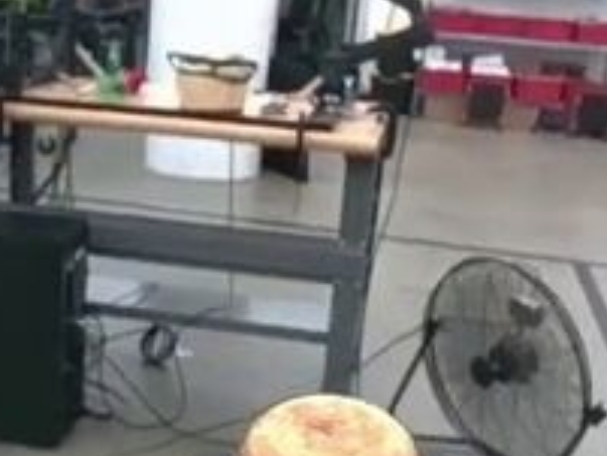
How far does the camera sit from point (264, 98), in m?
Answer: approximately 2.843 m
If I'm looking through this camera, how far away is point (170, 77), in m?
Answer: approximately 3.092 m
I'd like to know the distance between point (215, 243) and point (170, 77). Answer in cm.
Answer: approximately 76.5 cm
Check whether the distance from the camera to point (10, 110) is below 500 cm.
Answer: yes
